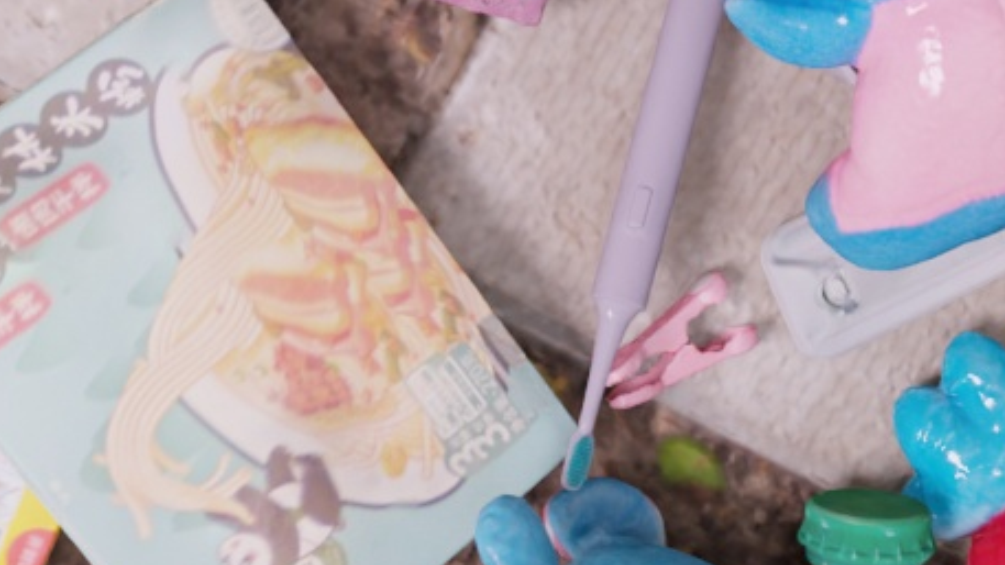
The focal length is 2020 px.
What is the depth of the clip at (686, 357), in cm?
67.7
